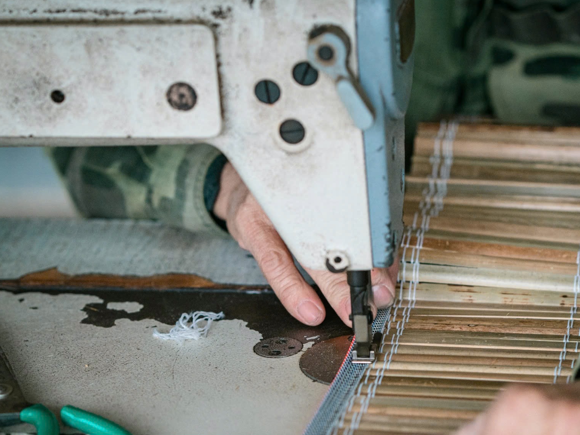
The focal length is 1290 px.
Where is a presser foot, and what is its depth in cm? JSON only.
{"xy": [361, 317], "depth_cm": 90.4}
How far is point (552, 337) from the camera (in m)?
0.957
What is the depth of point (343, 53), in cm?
81.1
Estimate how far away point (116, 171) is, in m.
1.236
